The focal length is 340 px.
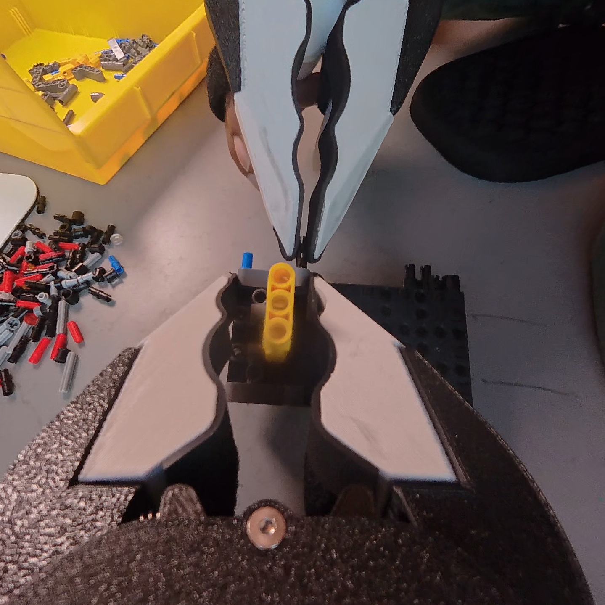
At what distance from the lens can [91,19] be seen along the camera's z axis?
0.360 meters

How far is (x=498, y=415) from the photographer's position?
16.9 cm

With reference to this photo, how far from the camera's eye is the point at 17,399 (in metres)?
0.178

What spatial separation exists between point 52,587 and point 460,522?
0.204 feet

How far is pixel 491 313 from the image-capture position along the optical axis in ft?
0.644

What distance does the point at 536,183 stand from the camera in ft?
0.795

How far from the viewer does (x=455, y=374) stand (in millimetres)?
145

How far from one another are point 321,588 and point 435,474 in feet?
0.100

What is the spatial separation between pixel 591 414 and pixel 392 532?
0.557ft

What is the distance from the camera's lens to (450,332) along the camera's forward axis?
15.2cm

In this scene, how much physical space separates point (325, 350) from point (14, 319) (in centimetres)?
20.9

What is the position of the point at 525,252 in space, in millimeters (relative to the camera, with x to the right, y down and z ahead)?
(132, -28, 215)

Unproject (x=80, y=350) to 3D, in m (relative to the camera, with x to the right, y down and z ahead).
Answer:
(-0.134, 0.030, 0.192)

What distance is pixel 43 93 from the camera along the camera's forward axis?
1.022 ft

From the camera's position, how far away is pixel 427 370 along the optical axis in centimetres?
9.0

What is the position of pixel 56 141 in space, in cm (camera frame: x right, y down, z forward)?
(-17.0, -11.0, 22.5)
